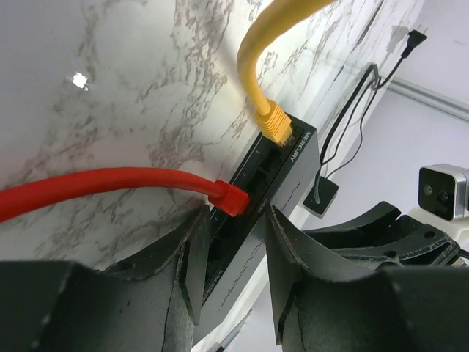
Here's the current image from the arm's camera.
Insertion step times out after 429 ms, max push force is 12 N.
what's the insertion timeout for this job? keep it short 429 ms
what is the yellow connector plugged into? The black and grey box
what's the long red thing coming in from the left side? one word Cable
Please say distance from gripper finger tip until the yellow plug at (x=275, y=124). Measure in millimetres. 49 millimetres
How much distance separates the camera from the red plug at (x=234, y=199), in millimetres? 136 millimetres
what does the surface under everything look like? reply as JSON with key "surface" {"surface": "white and grey marble"}
